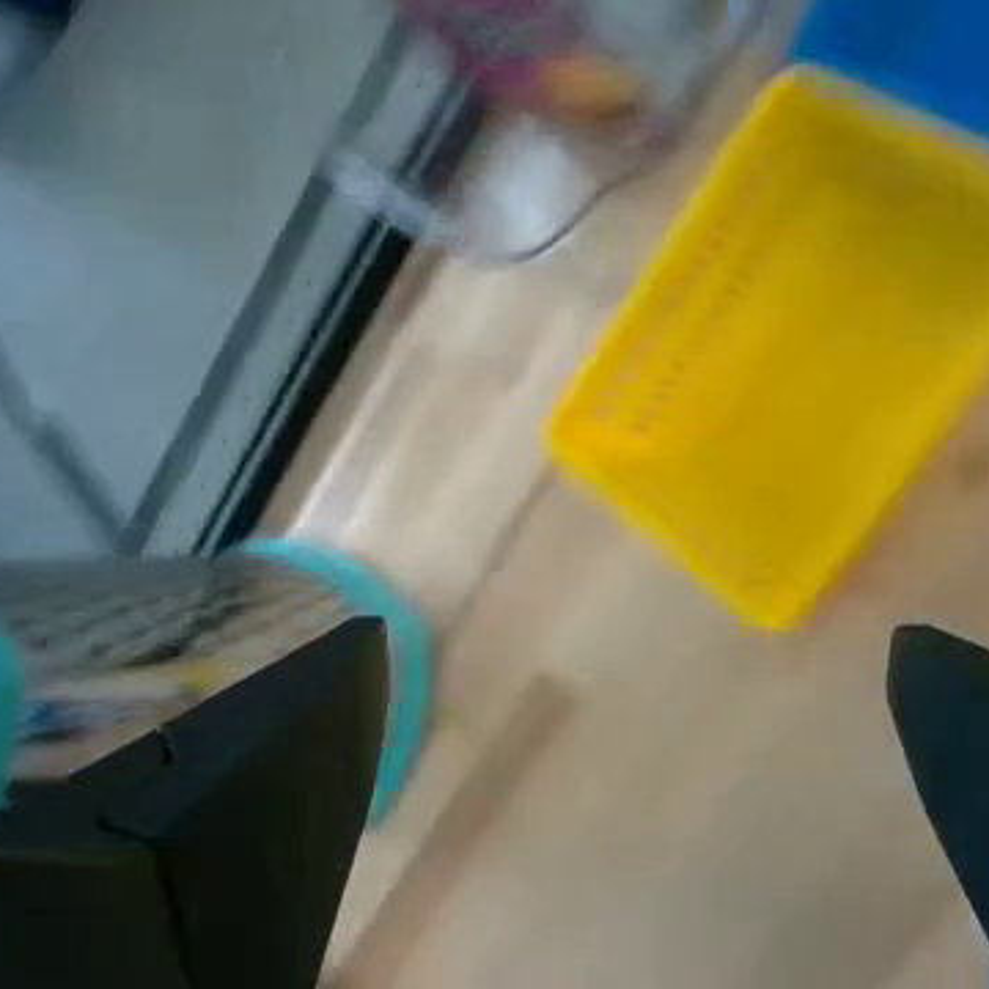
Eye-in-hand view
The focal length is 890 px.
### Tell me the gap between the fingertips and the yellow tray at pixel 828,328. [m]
0.252 m

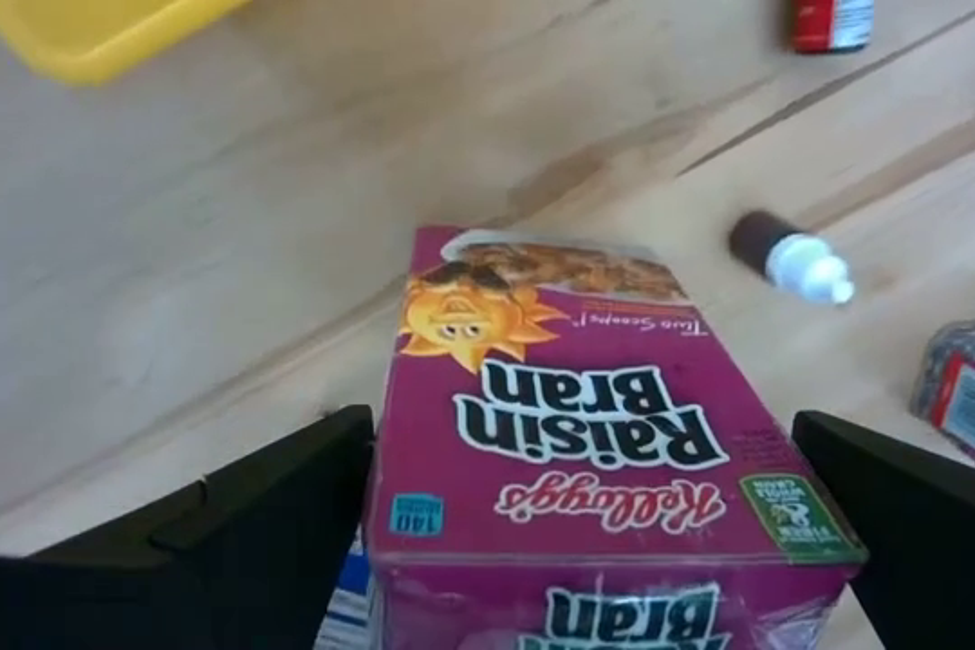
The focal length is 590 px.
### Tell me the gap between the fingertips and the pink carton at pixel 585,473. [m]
0.027 m

